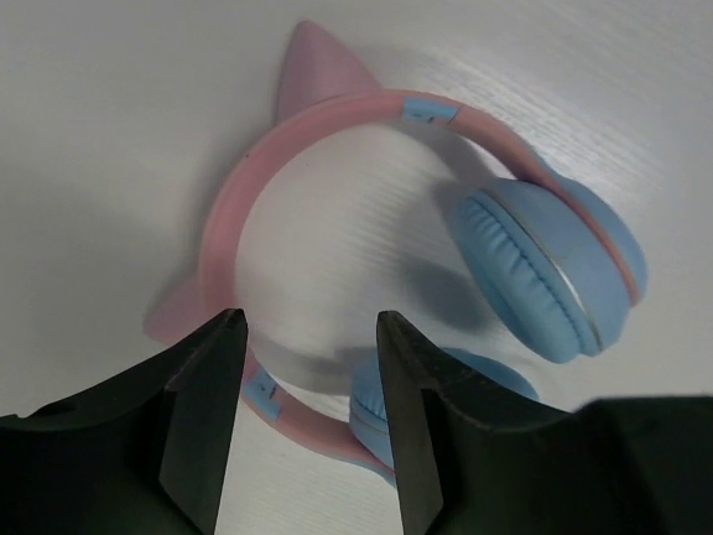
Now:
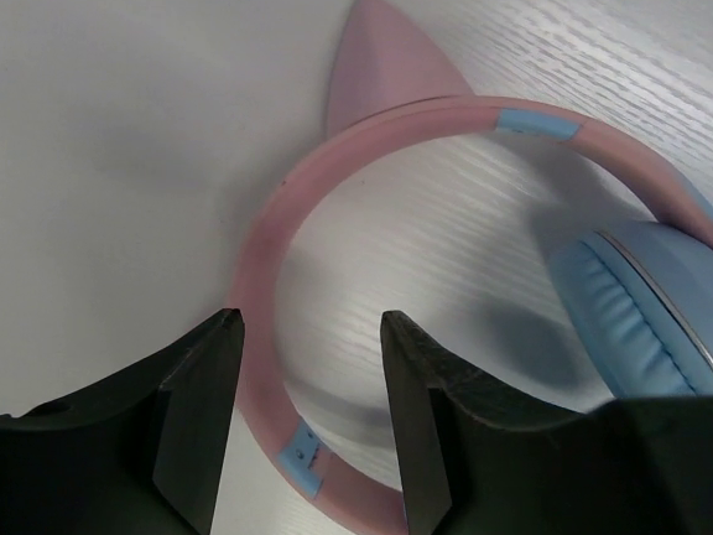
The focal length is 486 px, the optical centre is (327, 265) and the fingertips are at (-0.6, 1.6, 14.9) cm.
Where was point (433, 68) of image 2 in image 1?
[355, 72]
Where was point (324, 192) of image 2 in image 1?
[278, 167]
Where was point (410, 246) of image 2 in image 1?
[342, 214]
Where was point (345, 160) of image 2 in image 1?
[291, 138]
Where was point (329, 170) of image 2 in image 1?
[279, 146]
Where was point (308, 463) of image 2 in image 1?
[269, 395]
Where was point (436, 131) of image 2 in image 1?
[356, 116]
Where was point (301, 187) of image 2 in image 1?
[260, 161]
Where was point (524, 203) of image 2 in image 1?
[425, 178]
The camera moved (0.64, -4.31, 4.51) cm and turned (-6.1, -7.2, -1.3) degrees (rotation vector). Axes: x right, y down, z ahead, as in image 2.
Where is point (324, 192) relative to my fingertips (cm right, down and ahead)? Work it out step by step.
Match in image 1: (278, 167)
Lens distortion: small
Corrected for the turn = (278, 167) rotated by (6.1, 7.2, 1.3) degrees = (342, 112)
Parallax in y = 112 - 192 = -80 px
Pixels from centre = 112 - 265 = -153 px
Depth = (focal length * move down - pixels from centre * move ahead) / parallax = (486 * (-4.31) - (-153) * 4.51) / (-80) = (-2094.66 - (-690.03)) / (-80) = -1404.63 / (-80) = 17.6 cm
Right of the camera = (x - centre x) * depth / focal length = (324 - 327) * 17.6 / 486 = -0.1 cm
Down from the camera = (y - centre y) * depth / focal length = (192 - 265) * 17.6 / 486 = -2.6 cm
Offset = (right, down, depth) - fingertips = (-0.1, -2.6, 17.6) - (-0.6, 1.6, 14.9) = (0.5, -4.2, 2.7) cm
Between the fingers? no
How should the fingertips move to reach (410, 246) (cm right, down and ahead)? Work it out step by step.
Match in image 1: (342, 214)
Lens distortion: small
Corrected for the turn = (342, 214) rotated by (6.1, 7.2, 1.3) degrees = (406, 161)
Parallax in y = 161 - 246 = -85 px
Pixels from centre = 161 - 265 = -104 px
Depth = (focal length * move down - pixels from centre * move ahead) / parallax = (486 * (-4.31) - (-104) * 4.51) / (-85) = (-2094.66 - (-469.04)) / (-85) = -1625.62 / (-85) = 19.1 cm
Right of the camera = (x - centre x) * depth / focal length = (410 - 327) * 19.1 / 486 = 3.3 cm
Down from the camera = (y - centre y) * depth / focal length = (246 - 265) * 19.1 / 486 = -0.7 cm
Offset = (right, down, depth) - fingertips = (3.3, -0.7, 19.1) - (-0.6, 1.6, 14.9) = (3.9, -2.3, 4.2) cm
Between the fingers? no
